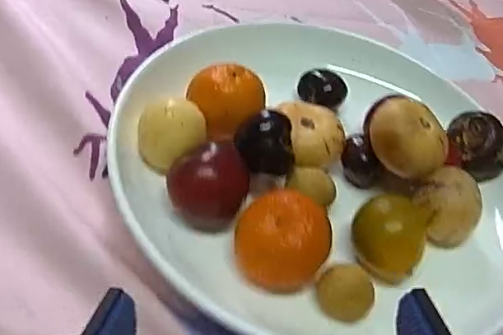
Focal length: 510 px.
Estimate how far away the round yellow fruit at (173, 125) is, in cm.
26.5
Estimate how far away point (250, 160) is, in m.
0.257
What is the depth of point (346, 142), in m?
0.292
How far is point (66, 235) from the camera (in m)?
0.234
